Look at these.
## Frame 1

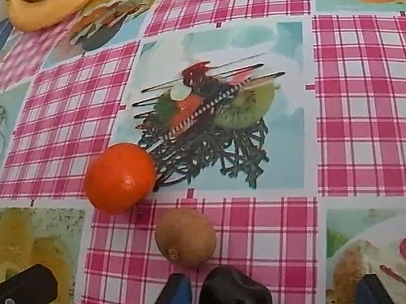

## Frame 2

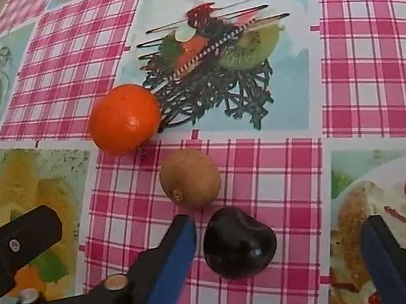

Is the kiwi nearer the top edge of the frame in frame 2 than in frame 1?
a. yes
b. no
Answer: a
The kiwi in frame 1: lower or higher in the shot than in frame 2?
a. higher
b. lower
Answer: b
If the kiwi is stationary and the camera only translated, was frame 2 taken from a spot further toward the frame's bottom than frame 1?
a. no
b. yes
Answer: b
